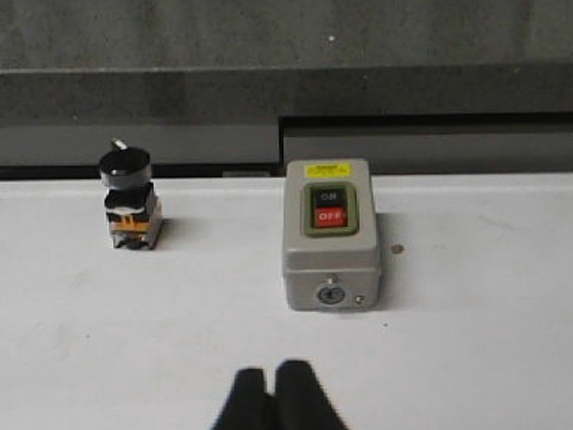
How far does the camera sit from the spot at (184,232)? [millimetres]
527 millimetres, roughly.
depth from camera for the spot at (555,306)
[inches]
That's 17.8 inches.
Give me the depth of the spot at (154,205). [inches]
Looks like 20.0 inches.
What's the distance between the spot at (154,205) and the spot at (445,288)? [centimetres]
Straight line: 20.4 centimetres.
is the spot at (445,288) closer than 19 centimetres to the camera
No
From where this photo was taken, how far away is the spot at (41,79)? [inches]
21.1 inches or so.
